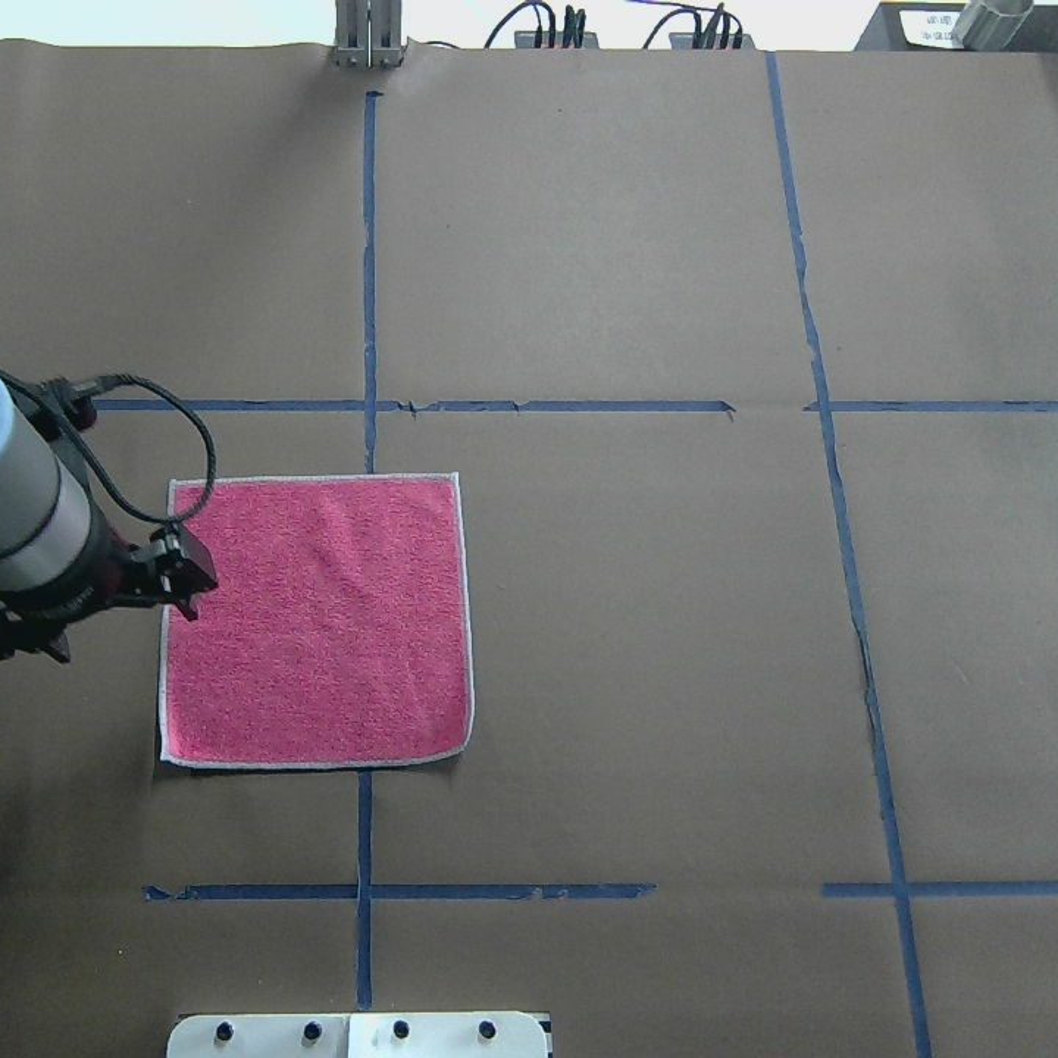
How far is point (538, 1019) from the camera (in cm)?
72.2
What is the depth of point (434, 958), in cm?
74.0
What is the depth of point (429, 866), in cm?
76.4
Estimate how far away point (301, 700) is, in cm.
80.2
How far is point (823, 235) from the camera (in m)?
0.968
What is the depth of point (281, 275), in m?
0.944
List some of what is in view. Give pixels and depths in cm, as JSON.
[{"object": "black metal plate", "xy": [895, 27], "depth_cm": 110.7}, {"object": "aluminium frame post", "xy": [368, 33], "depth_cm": 99.1}]
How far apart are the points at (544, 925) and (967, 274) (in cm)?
69.9
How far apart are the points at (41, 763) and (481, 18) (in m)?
0.949
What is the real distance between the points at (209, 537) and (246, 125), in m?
0.432
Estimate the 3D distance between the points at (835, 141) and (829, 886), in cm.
69.6
